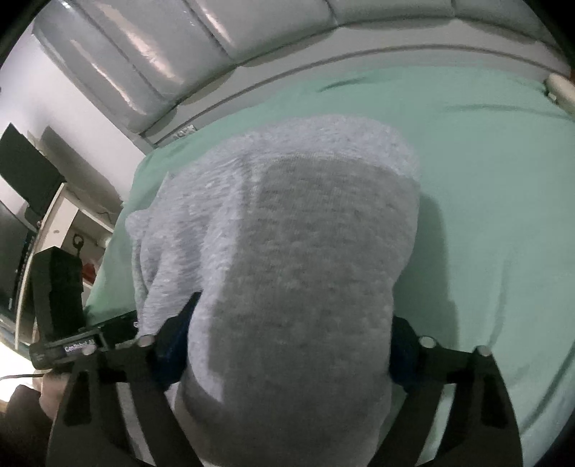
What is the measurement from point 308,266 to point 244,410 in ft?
0.19

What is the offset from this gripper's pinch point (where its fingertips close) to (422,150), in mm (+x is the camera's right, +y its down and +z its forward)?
(117, -113, 21)

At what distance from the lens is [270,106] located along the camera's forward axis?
31.3cm

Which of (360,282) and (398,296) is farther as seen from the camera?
(398,296)

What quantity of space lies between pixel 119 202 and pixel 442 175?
1.37 meters

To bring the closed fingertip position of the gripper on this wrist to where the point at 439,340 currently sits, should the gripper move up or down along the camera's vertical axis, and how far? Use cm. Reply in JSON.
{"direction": "down", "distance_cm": 2.2}

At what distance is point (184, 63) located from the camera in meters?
0.28

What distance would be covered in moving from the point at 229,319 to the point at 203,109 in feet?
1.57

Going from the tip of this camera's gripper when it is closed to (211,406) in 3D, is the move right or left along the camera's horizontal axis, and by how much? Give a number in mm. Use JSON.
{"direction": "left", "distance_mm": 29}

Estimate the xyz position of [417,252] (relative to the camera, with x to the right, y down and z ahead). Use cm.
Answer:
(8.6, 0.8, 12.5)

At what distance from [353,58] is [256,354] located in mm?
377

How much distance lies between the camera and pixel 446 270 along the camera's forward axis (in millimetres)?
109

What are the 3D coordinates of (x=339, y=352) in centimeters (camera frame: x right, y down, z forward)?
(1.8, 3.8, 6.5)

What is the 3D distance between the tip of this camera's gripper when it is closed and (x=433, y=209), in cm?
11.9

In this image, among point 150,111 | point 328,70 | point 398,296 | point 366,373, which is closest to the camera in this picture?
point 366,373

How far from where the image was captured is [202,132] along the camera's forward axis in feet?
1.29

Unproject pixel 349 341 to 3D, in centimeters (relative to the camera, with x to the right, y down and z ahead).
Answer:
(2.2, 3.5, 6.7)

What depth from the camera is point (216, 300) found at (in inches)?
3.05

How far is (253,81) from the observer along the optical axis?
1.051 ft

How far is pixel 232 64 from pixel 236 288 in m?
0.39

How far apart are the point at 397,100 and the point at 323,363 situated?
26.3 centimetres

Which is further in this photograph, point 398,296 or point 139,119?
point 139,119

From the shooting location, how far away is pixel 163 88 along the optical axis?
335mm

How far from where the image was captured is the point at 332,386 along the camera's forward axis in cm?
6.0

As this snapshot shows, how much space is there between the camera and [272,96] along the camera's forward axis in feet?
1.10

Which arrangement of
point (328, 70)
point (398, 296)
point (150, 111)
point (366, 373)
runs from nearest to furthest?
point (366, 373), point (398, 296), point (328, 70), point (150, 111)

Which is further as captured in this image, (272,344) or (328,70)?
(328,70)
